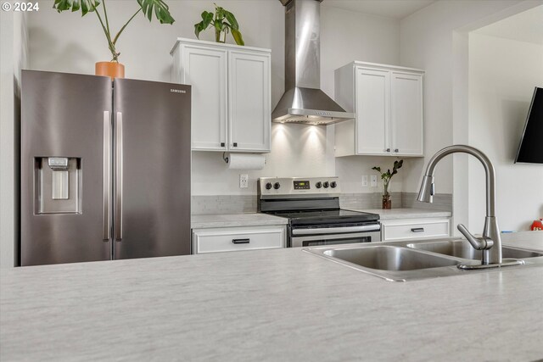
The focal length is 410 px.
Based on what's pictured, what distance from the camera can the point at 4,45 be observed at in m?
2.36

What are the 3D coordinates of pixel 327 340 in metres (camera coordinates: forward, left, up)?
(0.69, -0.09, -0.27)

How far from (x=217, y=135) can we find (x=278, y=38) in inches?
49.7

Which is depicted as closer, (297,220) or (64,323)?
(64,323)

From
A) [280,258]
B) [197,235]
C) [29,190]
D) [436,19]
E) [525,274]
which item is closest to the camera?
[525,274]

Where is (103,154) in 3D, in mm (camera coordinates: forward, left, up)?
(2535, 1041, 163)

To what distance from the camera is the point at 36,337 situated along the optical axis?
701 millimetres

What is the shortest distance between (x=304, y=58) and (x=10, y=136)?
7.78ft

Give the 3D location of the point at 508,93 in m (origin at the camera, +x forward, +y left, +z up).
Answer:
(4.32, -2.50, 0.92)

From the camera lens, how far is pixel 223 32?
3.58 metres

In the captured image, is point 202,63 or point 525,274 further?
point 202,63

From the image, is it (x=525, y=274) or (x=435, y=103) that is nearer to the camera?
(x=525, y=274)

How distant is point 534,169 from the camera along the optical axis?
14.9ft

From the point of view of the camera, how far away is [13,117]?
7.91ft

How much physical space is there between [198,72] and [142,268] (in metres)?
2.20

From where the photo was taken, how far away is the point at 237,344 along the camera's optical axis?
0.67m

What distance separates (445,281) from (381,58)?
365 cm

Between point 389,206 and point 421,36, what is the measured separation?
1.75m

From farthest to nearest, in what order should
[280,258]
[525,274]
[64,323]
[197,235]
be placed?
[197,235]
[280,258]
[525,274]
[64,323]

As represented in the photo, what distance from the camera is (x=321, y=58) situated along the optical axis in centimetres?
405

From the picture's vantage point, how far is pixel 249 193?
12.2 ft

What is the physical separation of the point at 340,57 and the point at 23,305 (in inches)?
149

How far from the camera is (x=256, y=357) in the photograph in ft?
2.06
